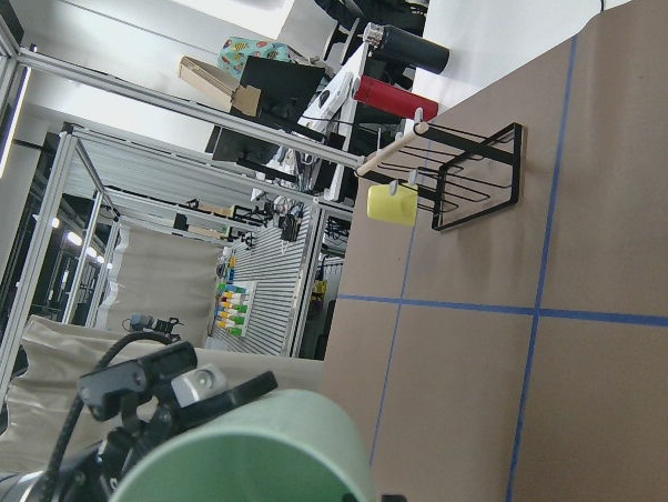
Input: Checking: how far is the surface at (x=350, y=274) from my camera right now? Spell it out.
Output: One hundred thirty-nine centimetres.
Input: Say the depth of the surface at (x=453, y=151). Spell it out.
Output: One hundred centimetres.
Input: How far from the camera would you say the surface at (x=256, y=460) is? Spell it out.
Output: Twenty-five centimetres.
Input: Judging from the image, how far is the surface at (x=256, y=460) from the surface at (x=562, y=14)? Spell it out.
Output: Ninety-nine centimetres.
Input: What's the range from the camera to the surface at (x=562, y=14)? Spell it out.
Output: Ninety-four centimetres.
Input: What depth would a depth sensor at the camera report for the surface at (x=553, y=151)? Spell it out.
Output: Seventy-three centimetres.
